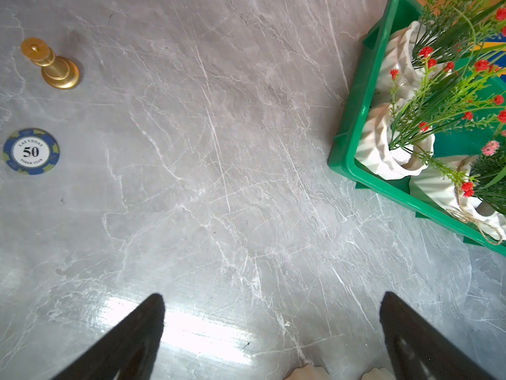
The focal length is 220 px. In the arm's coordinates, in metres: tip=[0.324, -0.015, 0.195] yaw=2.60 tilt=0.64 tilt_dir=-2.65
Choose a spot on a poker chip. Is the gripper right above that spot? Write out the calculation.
Poker chip: pixel (31, 151)
Spot straight below the gripper: (220, 235)
Offset right in the image ≈ -0.175 m
Offset up in the image ≈ 0.084 m
Image right, in the arm's axes = (cos(yaw), sin(yaw)) = (cos(2.60), sin(2.60)) = (-0.857, 0.516)
Image up, in the arm's axes = (-sin(yaw), cos(yaw)) = (-0.516, -0.857)
Move = offset right × image right + offset up × image up = -0.175 × (-0.857, 0.516) + 0.084 × (-0.516, -0.857) = (0.107, -0.162) m
New position = tip + move = (0.324, -0.015) + (0.107, -0.162) = (0.431, -0.177) m
Distance to move = √(0.107² + (-0.162)²) = 0.194 m
Lined up (within 0.02 m)? 0.194 ≥ 0.02, so no
